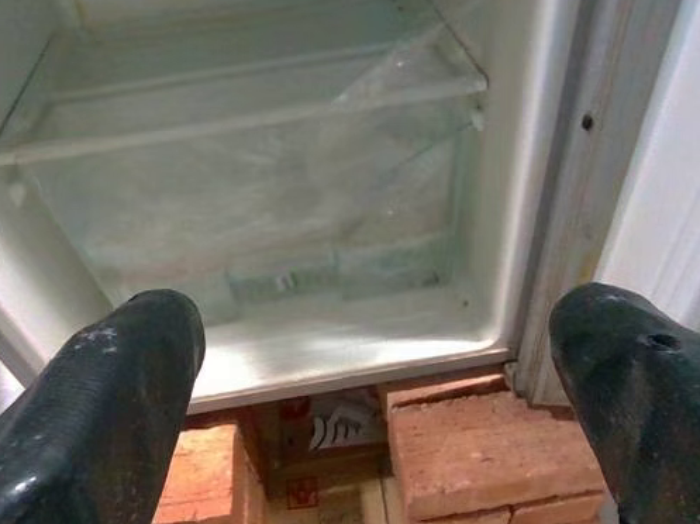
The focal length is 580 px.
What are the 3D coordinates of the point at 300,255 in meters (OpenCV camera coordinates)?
(-0.049, -0.005, 0.561)

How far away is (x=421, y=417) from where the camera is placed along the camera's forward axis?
55.7 centimetres

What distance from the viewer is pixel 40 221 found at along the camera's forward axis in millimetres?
478

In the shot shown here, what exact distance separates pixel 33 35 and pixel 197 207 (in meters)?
0.229

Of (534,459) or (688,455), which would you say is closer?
(688,455)

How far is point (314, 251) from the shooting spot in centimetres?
56.0

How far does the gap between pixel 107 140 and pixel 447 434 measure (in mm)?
394

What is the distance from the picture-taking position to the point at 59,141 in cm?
44.0

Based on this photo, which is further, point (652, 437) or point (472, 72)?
point (472, 72)

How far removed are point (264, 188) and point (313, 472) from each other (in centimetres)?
40.4

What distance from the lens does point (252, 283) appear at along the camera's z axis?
1.887 ft

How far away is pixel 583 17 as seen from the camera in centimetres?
32.1

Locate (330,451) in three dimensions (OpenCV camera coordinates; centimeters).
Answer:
(-2.7, 25.0, 74.3)

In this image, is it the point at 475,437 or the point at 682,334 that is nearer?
the point at 682,334

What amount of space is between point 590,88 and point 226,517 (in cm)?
45.2

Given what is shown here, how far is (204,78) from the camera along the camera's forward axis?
0.556 meters

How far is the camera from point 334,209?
0.529 metres
